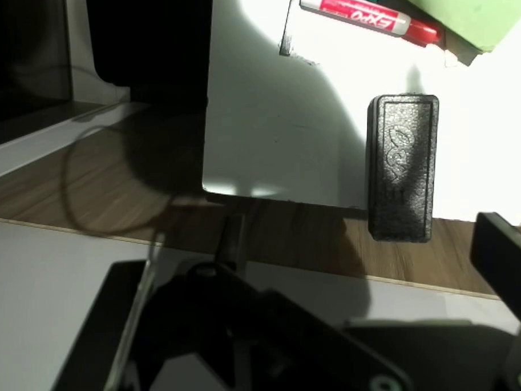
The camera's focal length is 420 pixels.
The true length of the duster at <404, 168>, not its pixel size, is 12.6 centimeters.
The real width of the duster at <404, 168> is roughly 5.6 centimeters.
